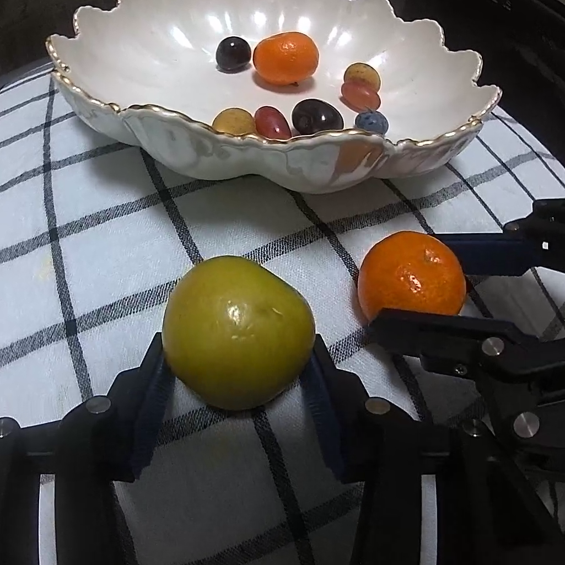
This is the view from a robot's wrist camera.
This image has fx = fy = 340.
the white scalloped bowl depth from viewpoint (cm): 21.4
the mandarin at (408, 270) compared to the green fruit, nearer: green fruit
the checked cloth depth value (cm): 14.7
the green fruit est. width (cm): 4.6
